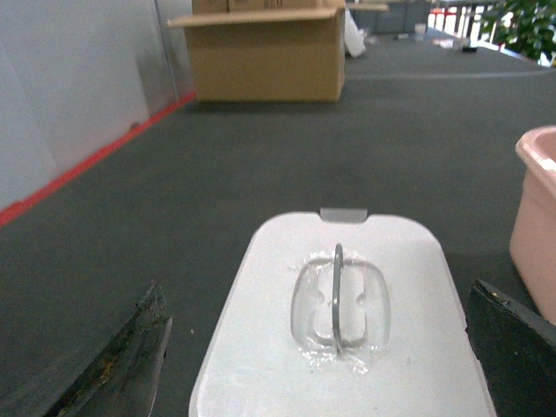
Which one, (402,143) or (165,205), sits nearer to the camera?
(165,205)

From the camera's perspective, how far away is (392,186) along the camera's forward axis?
59.6 centimetres

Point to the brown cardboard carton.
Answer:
(266, 51)

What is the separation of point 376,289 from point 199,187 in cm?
38.3

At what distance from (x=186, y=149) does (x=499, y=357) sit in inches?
31.37

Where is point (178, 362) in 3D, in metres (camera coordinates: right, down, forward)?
(-0.095, 0.146, 0.335)

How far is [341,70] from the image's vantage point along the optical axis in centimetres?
113.2

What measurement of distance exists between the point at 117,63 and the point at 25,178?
0.412m

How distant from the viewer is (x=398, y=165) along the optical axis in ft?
2.191

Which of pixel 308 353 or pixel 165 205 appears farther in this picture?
pixel 165 205

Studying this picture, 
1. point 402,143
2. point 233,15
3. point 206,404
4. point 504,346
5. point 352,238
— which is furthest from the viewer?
point 233,15

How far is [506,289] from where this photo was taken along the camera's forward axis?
37.7cm

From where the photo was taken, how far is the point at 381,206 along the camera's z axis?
1.799 feet

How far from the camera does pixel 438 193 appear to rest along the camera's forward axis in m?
0.567

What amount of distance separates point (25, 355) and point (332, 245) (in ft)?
1.141

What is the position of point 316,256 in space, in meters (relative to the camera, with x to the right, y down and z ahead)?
(0.047, 0.059, 0.436)

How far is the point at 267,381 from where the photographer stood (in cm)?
30.0

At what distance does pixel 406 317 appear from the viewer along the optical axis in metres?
0.345
